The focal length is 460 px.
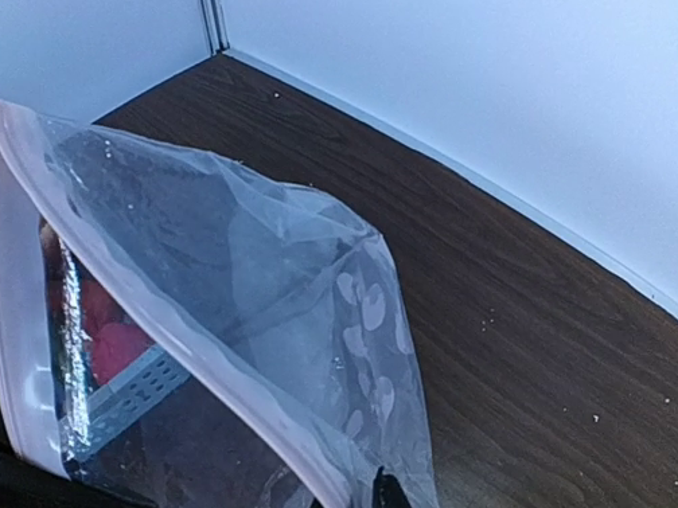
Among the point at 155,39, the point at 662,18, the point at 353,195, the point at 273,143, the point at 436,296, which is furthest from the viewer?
the point at 155,39

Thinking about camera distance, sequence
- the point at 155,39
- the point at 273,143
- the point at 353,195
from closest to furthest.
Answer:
1. the point at 353,195
2. the point at 273,143
3. the point at 155,39

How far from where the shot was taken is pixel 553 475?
315mm

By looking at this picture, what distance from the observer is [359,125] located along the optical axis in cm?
59.2

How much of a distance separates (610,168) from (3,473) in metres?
0.499

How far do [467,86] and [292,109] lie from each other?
254 mm

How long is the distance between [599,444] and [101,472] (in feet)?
1.248

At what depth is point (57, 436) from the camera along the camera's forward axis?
0.316 ft

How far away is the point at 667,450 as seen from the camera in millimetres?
312

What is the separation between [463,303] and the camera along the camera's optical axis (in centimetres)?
42.1

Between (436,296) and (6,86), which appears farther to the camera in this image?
(6,86)

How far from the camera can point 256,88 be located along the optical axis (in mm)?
659

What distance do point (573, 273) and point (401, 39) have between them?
333 mm

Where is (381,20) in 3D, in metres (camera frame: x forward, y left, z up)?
(0.506, -0.050, 0.284)

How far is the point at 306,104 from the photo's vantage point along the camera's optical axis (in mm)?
627

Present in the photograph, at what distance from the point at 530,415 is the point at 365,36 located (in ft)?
1.559

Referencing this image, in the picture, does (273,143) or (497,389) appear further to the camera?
(273,143)

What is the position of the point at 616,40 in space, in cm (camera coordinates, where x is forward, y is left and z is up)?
(32.4, -24.7, 19.1)

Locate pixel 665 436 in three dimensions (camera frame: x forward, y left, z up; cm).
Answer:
(32.1, -29.8, -16.8)

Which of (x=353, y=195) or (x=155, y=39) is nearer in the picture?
(x=353, y=195)

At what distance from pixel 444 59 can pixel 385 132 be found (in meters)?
0.135

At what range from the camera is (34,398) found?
94 millimetres

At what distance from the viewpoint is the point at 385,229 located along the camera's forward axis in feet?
1.575
